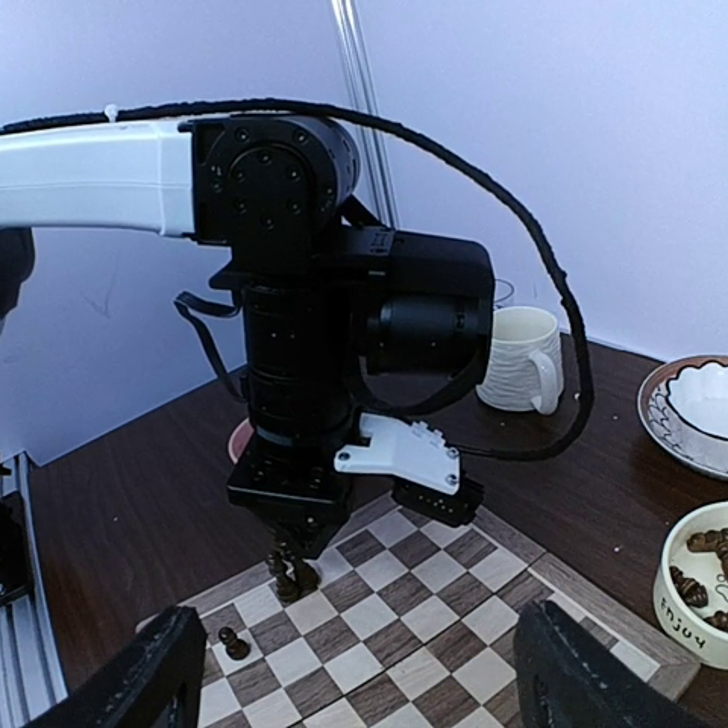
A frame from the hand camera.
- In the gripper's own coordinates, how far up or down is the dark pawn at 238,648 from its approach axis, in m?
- Go 0.218 metres down.
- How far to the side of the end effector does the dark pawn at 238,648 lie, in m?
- Close to 0.079 metres to the left.
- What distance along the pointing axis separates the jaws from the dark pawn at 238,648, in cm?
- 14.1 centimetres from the fingertips.
